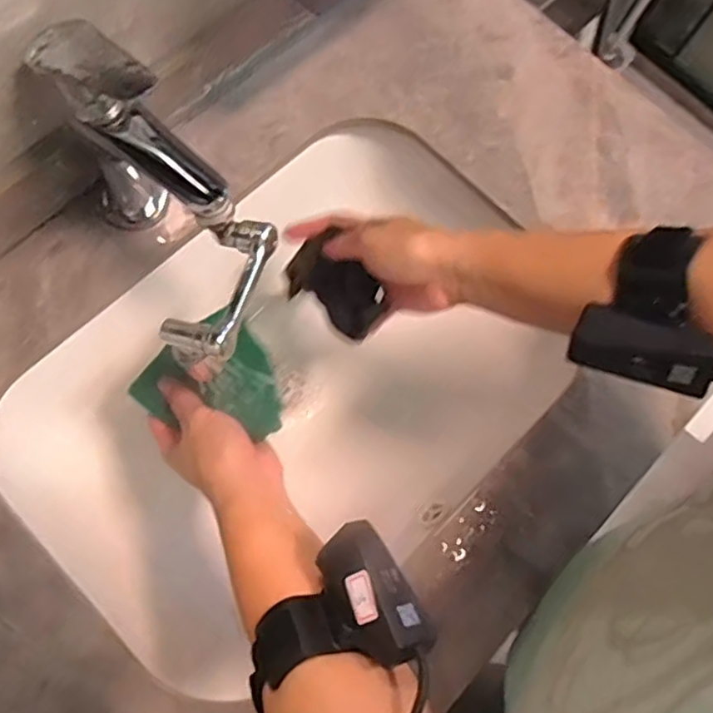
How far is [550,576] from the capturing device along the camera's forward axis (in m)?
0.471

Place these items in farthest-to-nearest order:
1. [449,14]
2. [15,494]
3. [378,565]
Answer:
[449,14] → [15,494] → [378,565]

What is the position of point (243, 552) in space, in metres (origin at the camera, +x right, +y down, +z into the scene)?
(-0.068, 0.117, 0.383)

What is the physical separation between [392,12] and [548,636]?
0.529m

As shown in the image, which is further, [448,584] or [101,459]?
[101,459]

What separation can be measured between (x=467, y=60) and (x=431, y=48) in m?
0.034

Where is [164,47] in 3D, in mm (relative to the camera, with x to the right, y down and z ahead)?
(-142, -229, 474)

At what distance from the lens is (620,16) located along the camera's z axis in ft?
4.457

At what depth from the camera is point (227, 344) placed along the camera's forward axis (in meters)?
0.386

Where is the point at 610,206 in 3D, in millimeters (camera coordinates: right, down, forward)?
(214, -126, 556)

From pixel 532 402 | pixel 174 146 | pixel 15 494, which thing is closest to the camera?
pixel 174 146

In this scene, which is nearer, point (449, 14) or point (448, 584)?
point (448, 584)

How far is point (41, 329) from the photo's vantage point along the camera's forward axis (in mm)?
467

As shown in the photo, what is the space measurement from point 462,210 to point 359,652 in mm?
374

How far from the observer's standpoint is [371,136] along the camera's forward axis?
1.887 feet

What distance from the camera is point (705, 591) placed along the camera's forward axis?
27.2 cm

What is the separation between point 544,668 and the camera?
1.151 ft

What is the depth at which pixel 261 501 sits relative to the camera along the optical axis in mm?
400

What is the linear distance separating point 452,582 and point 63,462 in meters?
0.315

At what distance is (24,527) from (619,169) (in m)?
0.552

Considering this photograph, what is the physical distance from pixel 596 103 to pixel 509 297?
0.895ft

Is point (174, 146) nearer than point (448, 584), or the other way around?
point (174, 146)

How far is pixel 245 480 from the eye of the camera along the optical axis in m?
0.409
